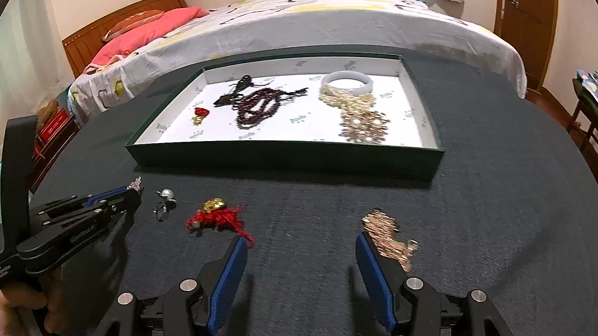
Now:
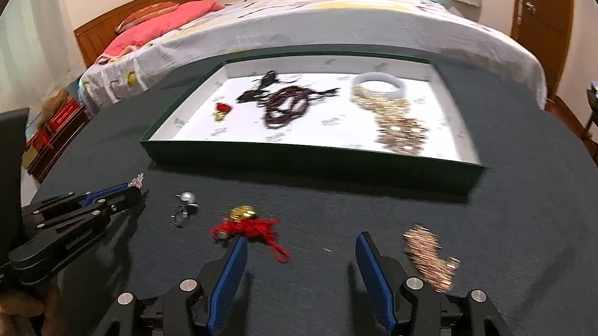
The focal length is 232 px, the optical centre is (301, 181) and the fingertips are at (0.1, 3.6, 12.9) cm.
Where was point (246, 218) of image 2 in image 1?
[216, 209]
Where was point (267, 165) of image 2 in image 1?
[236, 161]
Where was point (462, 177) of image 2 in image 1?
[423, 162]
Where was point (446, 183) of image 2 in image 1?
[407, 169]
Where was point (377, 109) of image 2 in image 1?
[342, 105]
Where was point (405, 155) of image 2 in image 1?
[365, 145]
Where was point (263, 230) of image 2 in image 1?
[230, 219]
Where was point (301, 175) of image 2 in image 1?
[268, 168]
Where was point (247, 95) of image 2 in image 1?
[223, 99]
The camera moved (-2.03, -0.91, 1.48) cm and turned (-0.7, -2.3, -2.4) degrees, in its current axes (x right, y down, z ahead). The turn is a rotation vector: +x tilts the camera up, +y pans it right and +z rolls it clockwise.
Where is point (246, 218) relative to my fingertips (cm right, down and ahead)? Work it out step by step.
Match in image 1: (216, 209)
Lens distortion: too large to triangulate
Estimated depth ~ 15.8 cm
Right of the camera ~ -3.9 cm
Down from the camera ~ 2.6 cm
From the fingertips = (right, down, depth) - fingertips = (-3.9, 2.6, 15.8) - (0.1, 3.6, 12.9) = (-4.0, -1.0, 2.9) cm
Between the fingers? no
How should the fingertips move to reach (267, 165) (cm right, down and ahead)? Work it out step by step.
Match in image 1: (236, 161)
Lens distortion: too large to triangulate
Estimated depth ~ 18.3 cm
Right of the camera = (x - centre x) * depth / focal length = (267 - 301) * 18.3 / 232 = -2.7 cm
Down from the camera = (y - centre y) * depth / focal length = (165 - 181) * 18.3 / 232 = -1.3 cm
From the fingertips = (right, down, depth) - fingertips = (-2.7, -1.3, 18.3) - (0.1, 3.6, 12.9) = (-2.8, -4.9, 5.4) cm
Between the fingers? no
